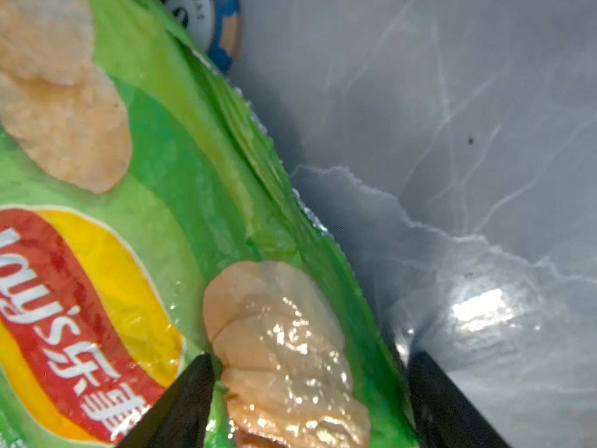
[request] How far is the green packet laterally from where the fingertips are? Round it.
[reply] 7cm left.
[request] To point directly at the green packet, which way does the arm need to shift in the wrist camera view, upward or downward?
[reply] Up.
